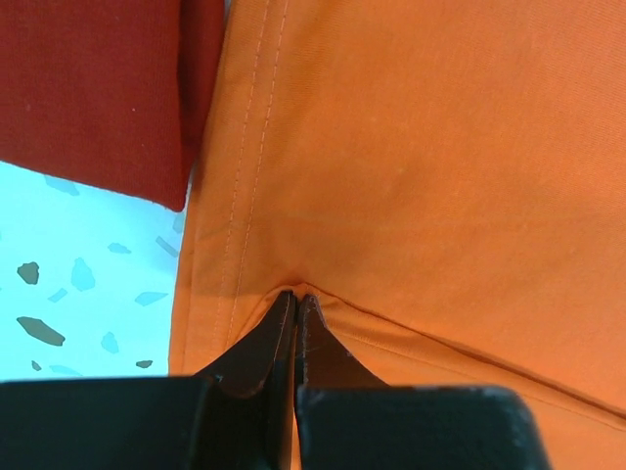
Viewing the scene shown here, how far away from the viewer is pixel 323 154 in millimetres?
126

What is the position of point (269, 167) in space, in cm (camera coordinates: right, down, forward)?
(-1.7, -2.3, 12.6)

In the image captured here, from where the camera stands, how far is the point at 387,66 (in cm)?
11.2

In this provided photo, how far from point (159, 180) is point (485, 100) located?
102 mm

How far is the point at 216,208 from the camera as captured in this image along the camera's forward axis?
0.132 m

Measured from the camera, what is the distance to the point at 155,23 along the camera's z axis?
8.9cm

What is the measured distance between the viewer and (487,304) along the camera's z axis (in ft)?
0.508

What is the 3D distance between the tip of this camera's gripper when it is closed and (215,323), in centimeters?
3.9

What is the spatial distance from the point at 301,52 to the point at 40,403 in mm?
104

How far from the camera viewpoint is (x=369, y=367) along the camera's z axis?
0.169 metres

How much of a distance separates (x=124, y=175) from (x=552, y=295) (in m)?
0.162

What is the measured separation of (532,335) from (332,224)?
102 mm

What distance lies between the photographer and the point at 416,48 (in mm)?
109

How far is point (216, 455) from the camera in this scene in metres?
0.041

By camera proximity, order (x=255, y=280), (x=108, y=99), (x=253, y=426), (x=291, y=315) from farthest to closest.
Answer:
(x=255, y=280), (x=291, y=315), (x=108, y=99), (x=253, y=426)

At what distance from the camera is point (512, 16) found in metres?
0.105

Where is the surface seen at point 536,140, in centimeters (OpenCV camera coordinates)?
(7.0, -3.1, 12.2)

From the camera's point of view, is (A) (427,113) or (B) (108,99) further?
(A) (427,113)

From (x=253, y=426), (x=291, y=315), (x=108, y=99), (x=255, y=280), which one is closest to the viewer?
(x=253, y=426)

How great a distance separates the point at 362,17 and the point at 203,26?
0.043 m

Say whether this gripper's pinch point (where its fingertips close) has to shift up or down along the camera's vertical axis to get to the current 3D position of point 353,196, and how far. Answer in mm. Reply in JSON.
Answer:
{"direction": "up", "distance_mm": 39}

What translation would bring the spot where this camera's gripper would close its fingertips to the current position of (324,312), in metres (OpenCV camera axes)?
(0.010, 0.006, 0.007)

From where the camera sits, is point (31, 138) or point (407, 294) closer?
point (31, 138)

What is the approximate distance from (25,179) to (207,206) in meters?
0.066

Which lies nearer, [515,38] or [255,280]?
[515,38]

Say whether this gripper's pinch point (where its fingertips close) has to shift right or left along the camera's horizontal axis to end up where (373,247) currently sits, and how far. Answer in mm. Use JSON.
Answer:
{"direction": "right", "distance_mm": 28}

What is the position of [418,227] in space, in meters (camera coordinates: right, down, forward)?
(0.036, -0.004, 0.139)
